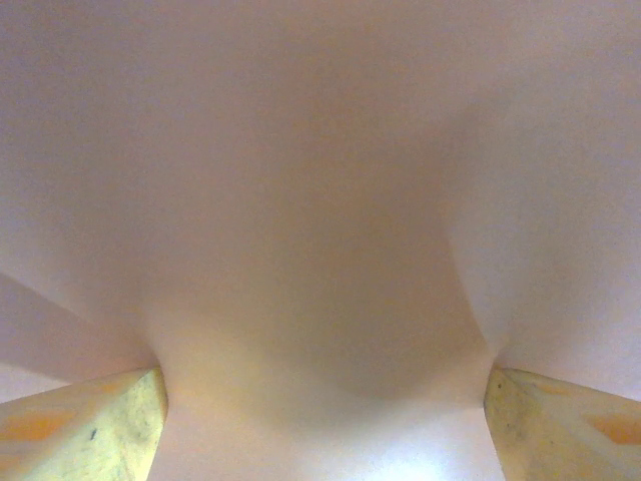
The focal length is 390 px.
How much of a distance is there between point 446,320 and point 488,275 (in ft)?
0.04

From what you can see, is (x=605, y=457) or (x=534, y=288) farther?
(x=534, y=288)

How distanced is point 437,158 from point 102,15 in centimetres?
5.9

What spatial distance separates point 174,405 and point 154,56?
7.8 centimetres

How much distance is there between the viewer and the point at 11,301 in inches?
3.30

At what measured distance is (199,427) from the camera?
99mm

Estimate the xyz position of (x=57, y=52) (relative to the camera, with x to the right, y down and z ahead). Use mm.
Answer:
(-43, -31, 64)

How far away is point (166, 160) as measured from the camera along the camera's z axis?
0.07 m

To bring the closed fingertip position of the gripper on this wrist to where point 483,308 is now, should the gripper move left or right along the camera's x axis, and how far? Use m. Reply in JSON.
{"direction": "right", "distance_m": 0.033}

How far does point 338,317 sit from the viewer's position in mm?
84

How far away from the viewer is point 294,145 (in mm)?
69

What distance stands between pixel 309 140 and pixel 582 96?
46 millimetres

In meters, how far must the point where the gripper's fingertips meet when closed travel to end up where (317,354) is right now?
0.008

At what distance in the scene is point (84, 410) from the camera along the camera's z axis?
0.228ft

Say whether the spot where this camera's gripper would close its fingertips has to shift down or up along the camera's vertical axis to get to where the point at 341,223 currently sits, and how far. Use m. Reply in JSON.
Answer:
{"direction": "up", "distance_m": 0.033}

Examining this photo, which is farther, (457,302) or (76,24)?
(457,302)

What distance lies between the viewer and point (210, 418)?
97 mm

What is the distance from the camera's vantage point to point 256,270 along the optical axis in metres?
0.08

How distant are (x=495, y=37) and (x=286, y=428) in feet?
0.31

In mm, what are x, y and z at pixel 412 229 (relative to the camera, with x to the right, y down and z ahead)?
(18, -2, 76)

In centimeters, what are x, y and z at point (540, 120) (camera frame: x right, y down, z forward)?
(3.8, -2.0, 6.7)

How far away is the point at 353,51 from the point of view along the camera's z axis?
0.206 feet

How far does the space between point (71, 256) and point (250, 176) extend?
4.1 cm

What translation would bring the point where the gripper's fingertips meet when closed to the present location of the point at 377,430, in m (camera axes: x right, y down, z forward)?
(0.013, 0.018, 0.003)

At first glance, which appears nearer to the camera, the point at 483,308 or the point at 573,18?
the point at 573,18
